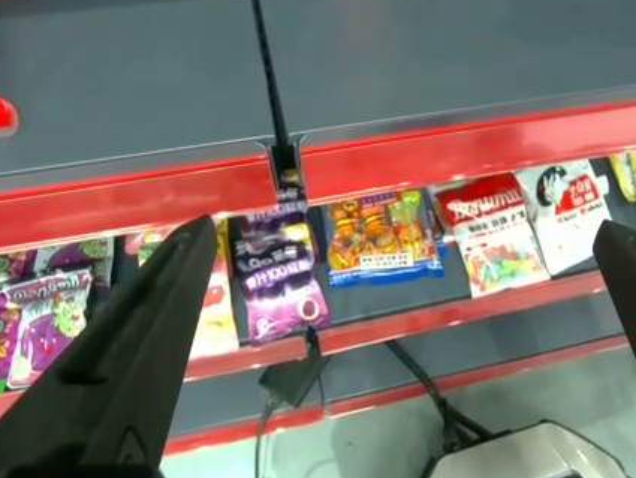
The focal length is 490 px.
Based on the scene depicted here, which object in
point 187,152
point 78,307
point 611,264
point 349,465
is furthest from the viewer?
point 349,465

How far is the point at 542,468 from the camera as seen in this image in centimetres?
87.5

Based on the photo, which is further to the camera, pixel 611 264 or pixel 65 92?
pixel 65 92

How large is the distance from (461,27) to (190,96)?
0.192 m

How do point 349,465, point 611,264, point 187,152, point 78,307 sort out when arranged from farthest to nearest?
point 349,465, point 78,307, point 187,152, point 611,264

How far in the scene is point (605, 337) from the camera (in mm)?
1034

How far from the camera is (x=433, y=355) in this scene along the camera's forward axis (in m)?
1.020

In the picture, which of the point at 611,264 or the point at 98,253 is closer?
the point at 611,264

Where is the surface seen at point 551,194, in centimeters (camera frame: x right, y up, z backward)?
(34.6, 6.6, -69.1)

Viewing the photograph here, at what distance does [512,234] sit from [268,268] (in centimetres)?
35.0

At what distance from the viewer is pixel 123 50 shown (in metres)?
0.339

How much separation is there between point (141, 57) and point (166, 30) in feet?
0.093

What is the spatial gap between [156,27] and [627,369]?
3.987 feet

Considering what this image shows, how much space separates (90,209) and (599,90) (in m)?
0.330

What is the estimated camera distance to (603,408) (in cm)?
105.6

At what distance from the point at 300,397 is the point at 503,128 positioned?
0.749 metres

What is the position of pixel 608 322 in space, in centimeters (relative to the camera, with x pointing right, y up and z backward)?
(66.9, -19.3, -104.6)

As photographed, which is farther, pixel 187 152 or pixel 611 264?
pixel 187 152

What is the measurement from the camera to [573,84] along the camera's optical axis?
1.027ft

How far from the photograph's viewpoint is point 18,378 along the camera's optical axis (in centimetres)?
65.3

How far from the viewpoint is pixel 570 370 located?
108.1 centimetres

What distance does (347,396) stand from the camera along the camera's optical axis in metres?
0.994

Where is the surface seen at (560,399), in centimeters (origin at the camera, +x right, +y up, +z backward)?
(56.3, -37.3, -105.9)
